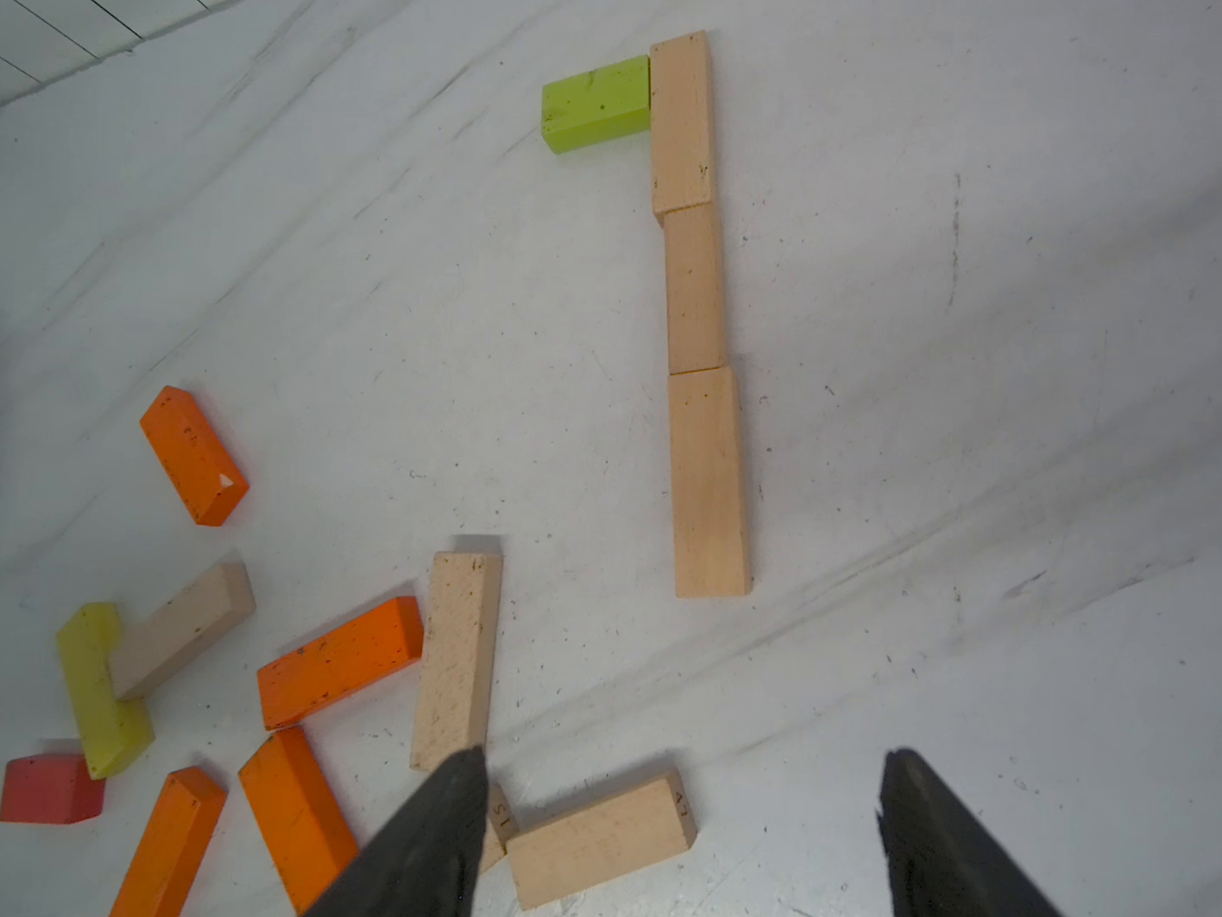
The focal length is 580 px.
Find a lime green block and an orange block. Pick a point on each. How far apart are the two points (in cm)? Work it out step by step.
Lime green block: at (115, 725), depth ~ 31.3 cm
Orange block: at (166, 858), depth ~ 28.4 cm
Offset in the image plane ~ 7.2 cm
Depth offset = 31.3 - 28.4 = 2.9 cm
Total distance = sqrt(offset in the image plane**2 + depth offset**2) = sqrt(7.2**2 + 2.9**2) = 7.8 cm
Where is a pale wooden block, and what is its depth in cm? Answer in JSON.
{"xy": [633, 830], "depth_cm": 22.2}
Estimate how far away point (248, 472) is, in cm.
33.8
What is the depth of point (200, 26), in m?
0.444
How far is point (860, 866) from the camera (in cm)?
20.9
